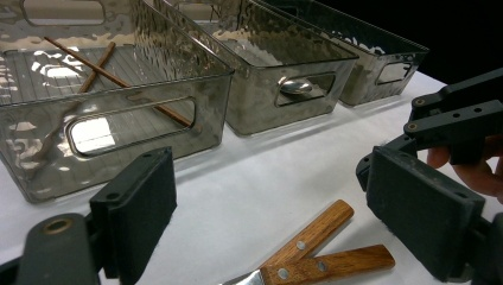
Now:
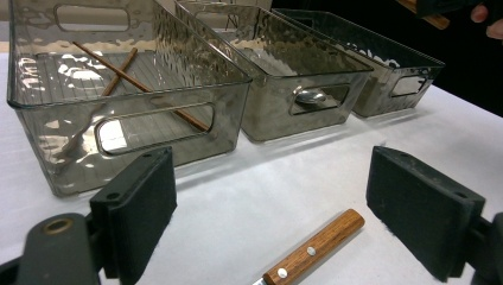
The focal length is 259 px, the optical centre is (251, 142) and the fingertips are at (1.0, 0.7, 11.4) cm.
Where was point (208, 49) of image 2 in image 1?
[188, 41]
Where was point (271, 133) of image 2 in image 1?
[257, 126]
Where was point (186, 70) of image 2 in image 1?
[167, 64]
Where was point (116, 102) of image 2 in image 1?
[92, 100]
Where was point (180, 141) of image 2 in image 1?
[163, 138]
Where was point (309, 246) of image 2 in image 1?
[298, 240]
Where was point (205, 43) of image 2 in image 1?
[185, 35]
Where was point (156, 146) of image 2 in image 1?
[136, 144]
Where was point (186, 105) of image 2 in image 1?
[167, 100]
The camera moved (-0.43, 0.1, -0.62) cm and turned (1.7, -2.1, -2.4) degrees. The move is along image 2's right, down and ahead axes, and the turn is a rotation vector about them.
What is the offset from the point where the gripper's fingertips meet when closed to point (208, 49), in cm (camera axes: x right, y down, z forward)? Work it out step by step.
Same point in image 1: (188, 41)
Lens distortion: small
Corrected for the turn = (188, 41) rotated by (-1.7, 2.1, 2.4) degrees = (203, 48)
Parallax in x = 203 - 208 = -5 px, too small to triangulate
Depth by eye: about 26.0 cm
Right of the camera: about -4.4 cm
Down from the camera: about -9.5 cm
Offset = (right, down, depth) - fingertips = (-4.4, -9.5, 26.0) - (1.0, 0.7, 11.4) = (-5.4, -10.2, 14.6) cm
Between the fingers? no
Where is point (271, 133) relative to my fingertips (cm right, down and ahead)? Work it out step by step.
Same point in image 1: (257, 126)
Lens distortion: small
Corrected for the turn = (257, 126) rotated by (-1.7, 2.1, 2.4) degrees = (267, 134)
Parallax in x = 267 - 271 = -4 px, too small to triangulate
Depth by eye: about 26.9 cm
Right of the camera = (x - centre x) * depth / focal length = (271 - 251) * 26.9 / 259 = 2.1 cm
Down from the camera = (y - centre y) * depth / focal length = (133 - 142) * 26.9 / 259 = -0.9 cm
Offset = (right, down, depth) - fingertips = (2.1, -0.9, 26.9) - (1.0, 0.7, 11.4) = (1.1, -1.6, 15.5) cm
Between the fingers? no
